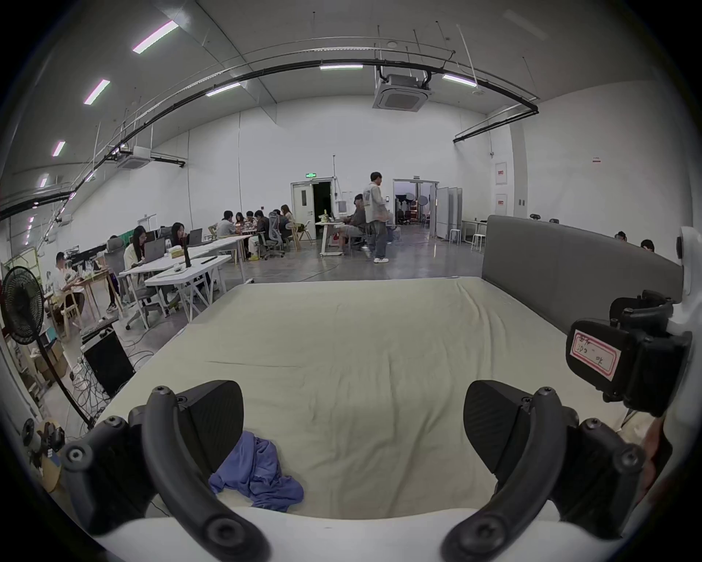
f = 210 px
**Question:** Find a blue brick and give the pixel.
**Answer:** I can't tell, because I don't see any blue brick.

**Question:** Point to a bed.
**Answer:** column 360, row 341

